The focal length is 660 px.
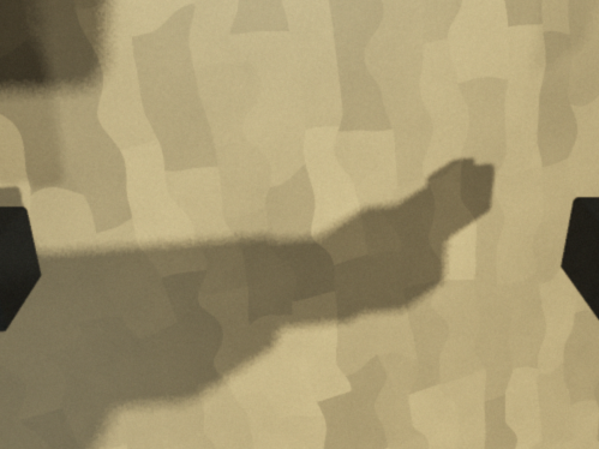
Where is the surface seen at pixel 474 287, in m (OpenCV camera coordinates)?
(0.051, 0.018, 0.192)

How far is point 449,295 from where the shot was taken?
19.1 centimetres

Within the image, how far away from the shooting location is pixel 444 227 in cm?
18.1

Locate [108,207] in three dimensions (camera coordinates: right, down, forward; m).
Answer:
(-0.045, -0.004, 0.156)

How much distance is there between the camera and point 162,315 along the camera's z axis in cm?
17.2

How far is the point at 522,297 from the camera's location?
197mm

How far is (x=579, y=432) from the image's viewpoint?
229 mm

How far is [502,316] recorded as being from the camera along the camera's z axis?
199 mm

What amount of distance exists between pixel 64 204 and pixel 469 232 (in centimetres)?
10.7

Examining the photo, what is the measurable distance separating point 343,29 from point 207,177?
0.05 m

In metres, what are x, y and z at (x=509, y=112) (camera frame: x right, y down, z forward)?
(0.055, -0.029, 0.170)

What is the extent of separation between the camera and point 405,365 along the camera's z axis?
0.649 feet

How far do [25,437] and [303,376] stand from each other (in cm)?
7.7

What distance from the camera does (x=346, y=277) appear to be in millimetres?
180

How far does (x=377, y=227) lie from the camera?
6.91 inches
